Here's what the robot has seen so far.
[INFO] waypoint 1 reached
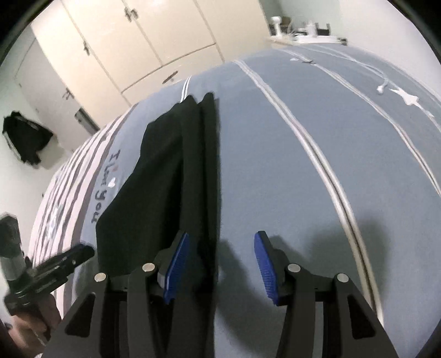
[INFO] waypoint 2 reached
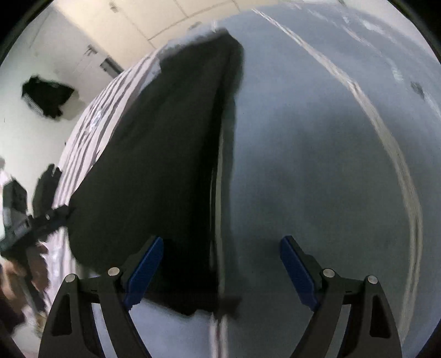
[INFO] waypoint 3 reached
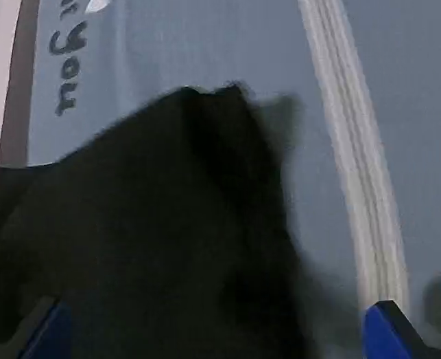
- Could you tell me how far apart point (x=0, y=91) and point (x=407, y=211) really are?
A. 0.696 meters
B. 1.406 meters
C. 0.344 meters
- C
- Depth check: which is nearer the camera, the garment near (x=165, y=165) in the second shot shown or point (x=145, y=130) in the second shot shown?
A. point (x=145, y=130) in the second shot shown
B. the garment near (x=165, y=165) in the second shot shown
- B
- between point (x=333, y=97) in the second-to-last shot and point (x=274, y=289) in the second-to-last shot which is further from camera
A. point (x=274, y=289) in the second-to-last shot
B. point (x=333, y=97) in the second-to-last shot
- B
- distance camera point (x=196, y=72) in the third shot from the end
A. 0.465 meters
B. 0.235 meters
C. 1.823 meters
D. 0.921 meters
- D
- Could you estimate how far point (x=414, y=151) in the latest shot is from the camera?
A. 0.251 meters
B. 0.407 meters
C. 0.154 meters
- C
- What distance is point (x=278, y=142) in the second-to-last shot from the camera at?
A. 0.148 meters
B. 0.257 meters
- A
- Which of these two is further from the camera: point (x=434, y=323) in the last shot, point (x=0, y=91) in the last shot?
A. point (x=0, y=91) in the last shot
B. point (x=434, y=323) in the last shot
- A
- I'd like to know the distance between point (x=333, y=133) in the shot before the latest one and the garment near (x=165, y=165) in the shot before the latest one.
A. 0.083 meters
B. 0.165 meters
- B
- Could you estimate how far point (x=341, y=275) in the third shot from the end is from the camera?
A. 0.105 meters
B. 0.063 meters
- B
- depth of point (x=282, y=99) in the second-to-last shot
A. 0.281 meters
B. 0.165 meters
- B
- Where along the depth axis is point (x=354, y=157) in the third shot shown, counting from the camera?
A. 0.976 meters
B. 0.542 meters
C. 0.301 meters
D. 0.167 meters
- D
